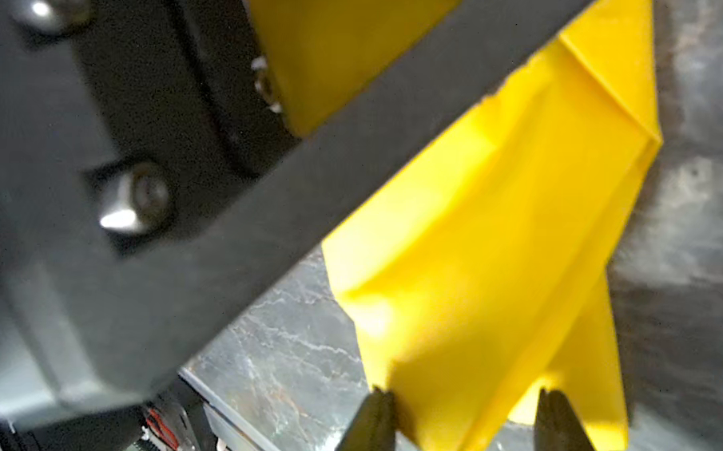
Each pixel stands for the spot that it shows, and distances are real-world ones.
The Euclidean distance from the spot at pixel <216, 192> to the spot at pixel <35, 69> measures 2.3 centimeters.
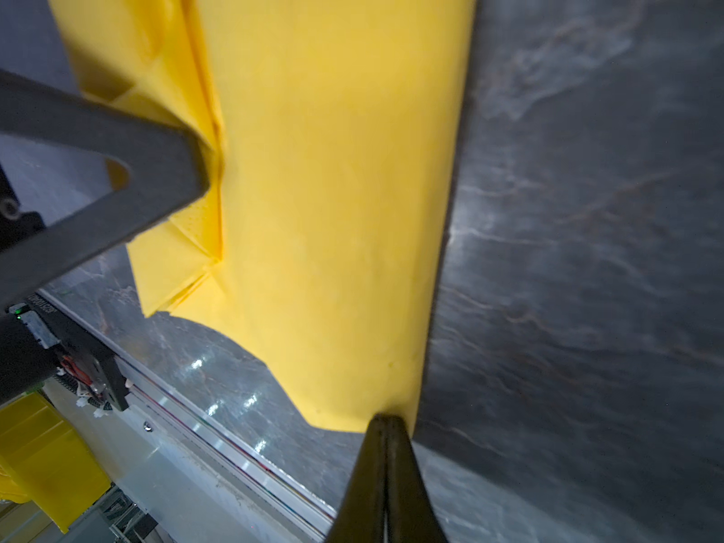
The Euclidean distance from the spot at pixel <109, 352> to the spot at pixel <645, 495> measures 32.6 centimeters.
